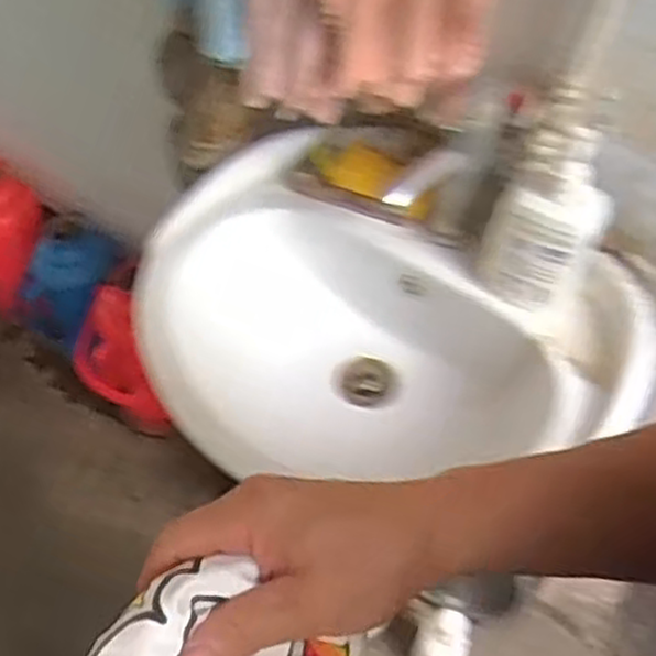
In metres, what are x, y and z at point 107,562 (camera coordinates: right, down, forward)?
(-0.398, 0.421, 1.482)

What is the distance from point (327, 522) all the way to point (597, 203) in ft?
1.78

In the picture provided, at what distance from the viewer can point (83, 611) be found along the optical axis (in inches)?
57.16

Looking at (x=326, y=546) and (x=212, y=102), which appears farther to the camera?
(x=212, y=102)

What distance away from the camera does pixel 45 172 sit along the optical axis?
153.8 centimetres

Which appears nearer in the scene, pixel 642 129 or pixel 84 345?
pixel 642 129

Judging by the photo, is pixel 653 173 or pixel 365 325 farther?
pixel 365 325

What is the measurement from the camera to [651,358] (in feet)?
3.07

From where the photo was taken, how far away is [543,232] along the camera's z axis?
0.81 meters

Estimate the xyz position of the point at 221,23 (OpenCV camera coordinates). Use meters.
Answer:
(-0.097, -0.272, 0.752)

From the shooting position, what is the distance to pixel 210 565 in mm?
346

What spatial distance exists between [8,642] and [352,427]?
868mm

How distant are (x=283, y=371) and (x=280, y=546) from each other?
0.60 m

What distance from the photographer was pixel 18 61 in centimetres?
137.3

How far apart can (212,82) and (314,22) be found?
7.89 inches

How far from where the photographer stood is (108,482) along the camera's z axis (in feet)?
5.10

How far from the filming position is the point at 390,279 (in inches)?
36.81

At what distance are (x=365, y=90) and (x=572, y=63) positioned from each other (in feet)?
0.59

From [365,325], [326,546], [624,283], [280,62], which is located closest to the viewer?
[326,546]

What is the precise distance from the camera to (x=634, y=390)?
95.8cm

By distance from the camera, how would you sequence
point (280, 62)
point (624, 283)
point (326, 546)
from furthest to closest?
point (624, 283), point (280, 62), point (326, 546)

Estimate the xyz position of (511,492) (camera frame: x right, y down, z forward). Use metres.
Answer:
(0.077, 0.071, 0.374)

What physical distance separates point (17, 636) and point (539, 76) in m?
1.23
